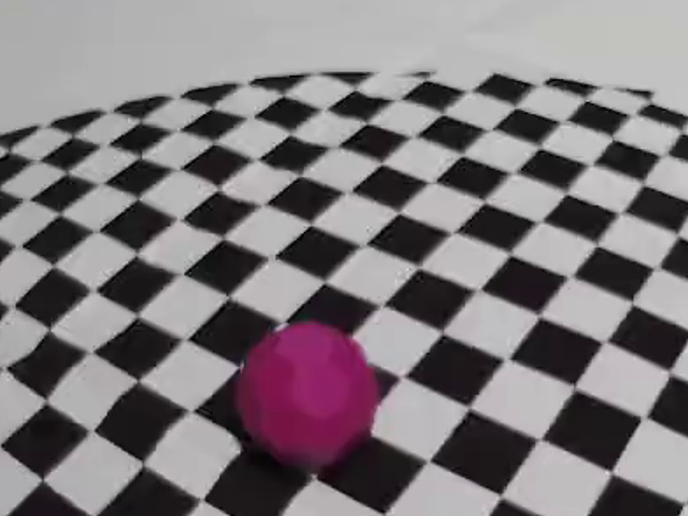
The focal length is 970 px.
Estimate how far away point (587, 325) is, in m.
0.271
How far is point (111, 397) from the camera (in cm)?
24.7
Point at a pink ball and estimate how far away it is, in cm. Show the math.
Position in the image: (308, 381)
Edge pixels: (258, 344), (356, 442)
Apparent size = √((356 - 258)² + (442 - 344)²) = 139 px
Physical size ≈ 3.2 cm
Depth = focal length · physical size / apparent size = 970 · 3.2 / 139 = 22.3 cm
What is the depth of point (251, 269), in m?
0.283
